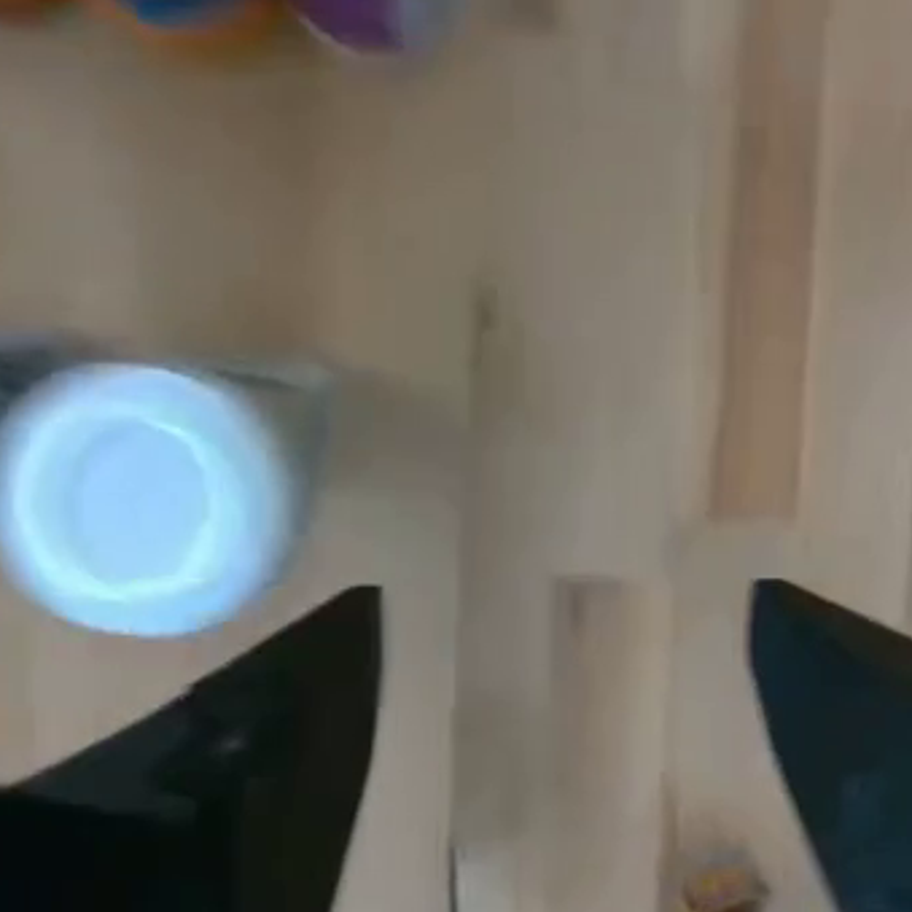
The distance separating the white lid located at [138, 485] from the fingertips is 7.4 centimeters.
